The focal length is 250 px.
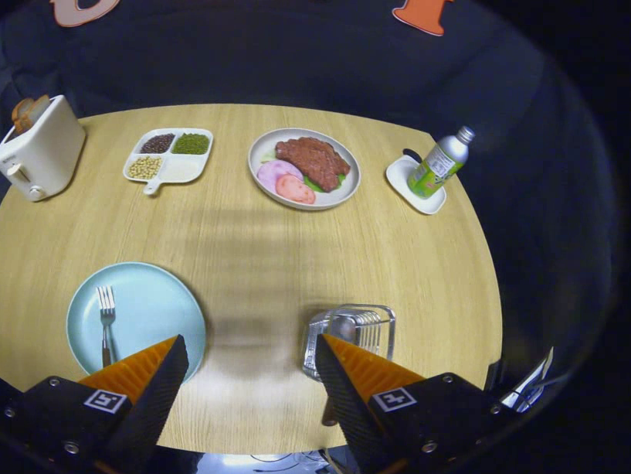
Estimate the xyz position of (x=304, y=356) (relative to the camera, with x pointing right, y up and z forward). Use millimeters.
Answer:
(-5, -163, 274)

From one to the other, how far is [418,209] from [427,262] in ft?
0.392

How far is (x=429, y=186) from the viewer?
0.456m

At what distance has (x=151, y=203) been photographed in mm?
343

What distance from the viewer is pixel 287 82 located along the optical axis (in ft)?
1.765

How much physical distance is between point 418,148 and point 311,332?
1.919ft

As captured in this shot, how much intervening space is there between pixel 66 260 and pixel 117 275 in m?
0.116

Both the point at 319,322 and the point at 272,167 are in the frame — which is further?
the point at 272,167

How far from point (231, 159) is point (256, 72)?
1.041ft

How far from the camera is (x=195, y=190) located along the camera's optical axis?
0.377 metres

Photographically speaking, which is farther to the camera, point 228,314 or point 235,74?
point 235,74

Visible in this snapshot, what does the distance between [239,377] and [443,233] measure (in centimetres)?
45.6

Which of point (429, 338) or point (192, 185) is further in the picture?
point (192, 185)

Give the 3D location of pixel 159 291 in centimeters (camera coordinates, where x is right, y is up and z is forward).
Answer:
(-19.8, -8.2, 27.6)

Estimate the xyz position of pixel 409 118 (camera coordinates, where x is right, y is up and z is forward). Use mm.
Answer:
(317, 407, 668)

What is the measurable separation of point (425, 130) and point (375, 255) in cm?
59.6

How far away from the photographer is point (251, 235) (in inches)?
14.35

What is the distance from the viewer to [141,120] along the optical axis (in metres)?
0.435

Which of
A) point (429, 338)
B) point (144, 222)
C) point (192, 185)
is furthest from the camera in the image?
point (192, 185)

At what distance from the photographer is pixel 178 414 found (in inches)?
8.05

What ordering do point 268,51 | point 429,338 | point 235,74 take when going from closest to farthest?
point 429,338, point 268,51, point 235,74

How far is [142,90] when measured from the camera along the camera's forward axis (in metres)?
0.464

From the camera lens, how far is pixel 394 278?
38.8 cm
